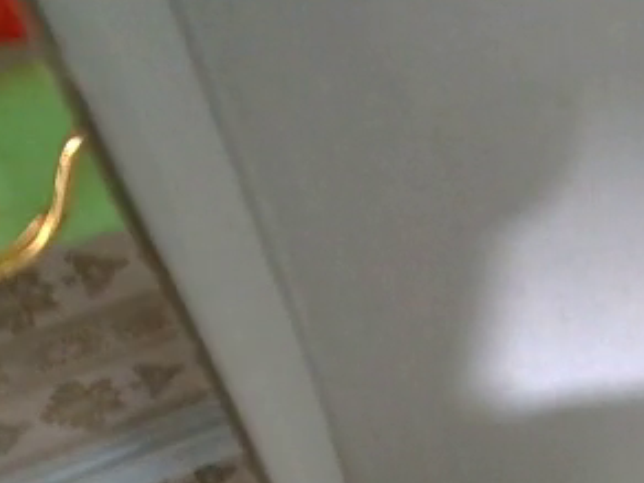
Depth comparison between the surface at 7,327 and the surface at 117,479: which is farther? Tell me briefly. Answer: the surface at 117,479
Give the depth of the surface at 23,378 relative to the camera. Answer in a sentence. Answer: It's 0.736 m away.
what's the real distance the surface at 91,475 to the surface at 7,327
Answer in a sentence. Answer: That's roughly 0.190 m.
